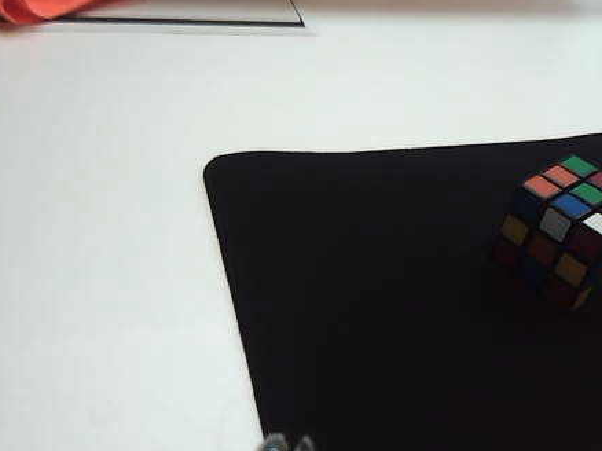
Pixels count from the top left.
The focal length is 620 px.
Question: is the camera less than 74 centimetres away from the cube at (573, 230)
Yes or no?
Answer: yes

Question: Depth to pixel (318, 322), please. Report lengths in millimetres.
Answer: 329

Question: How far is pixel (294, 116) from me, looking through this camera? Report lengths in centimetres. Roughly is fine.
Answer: 49

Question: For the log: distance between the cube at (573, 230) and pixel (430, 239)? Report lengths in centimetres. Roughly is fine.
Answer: 9

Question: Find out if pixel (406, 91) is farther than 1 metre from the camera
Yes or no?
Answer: no

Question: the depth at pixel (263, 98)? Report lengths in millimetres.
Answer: 500

